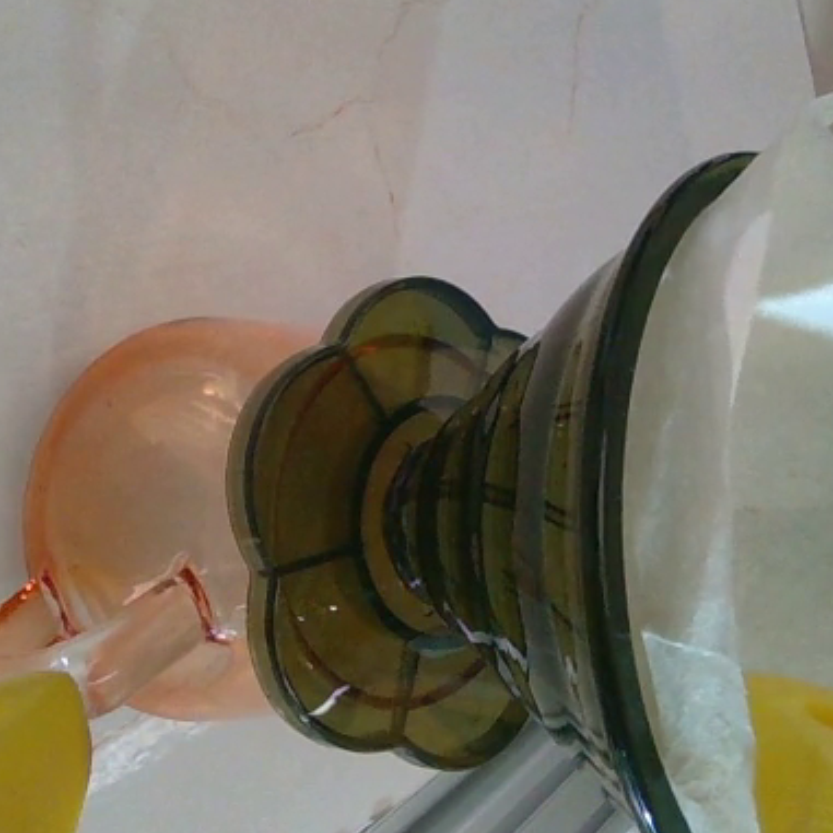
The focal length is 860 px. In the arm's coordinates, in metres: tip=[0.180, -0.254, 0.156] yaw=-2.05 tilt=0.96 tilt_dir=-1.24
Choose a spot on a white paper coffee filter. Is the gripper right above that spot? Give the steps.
White paper coffee filter: at (801, 420)
Spot straight below the gripper: (92, 663)
Offset right in the picture ≈ 0.031 m
Offset up in the picture ≈ 0.031 m
Picture right, in the arm's axes = (cos(yaw), sin(yaw)) = (cos(-2.05), sin(-2.05)) = (-0.461, -0.887)
Picture up, in the arm's axes = (-sin(yaw), cos(yaw)) = (0.887, -0.461)
Move = offset right × picture right + offset up × picture up = 0.031 × (-0.461, -0.887) + 0.031 × (0.887, -0.461) = (0.013, -0.042) m
New position = tip + move = (0.180, -0.254) + (0.013, -0.042) = (0.193, -0.296) m
Length of the move = √(0.013² + (-0.042)²) = 0.044 m
Lined up (within 0.02 m)? 0.044 ≥ 0.02, so no
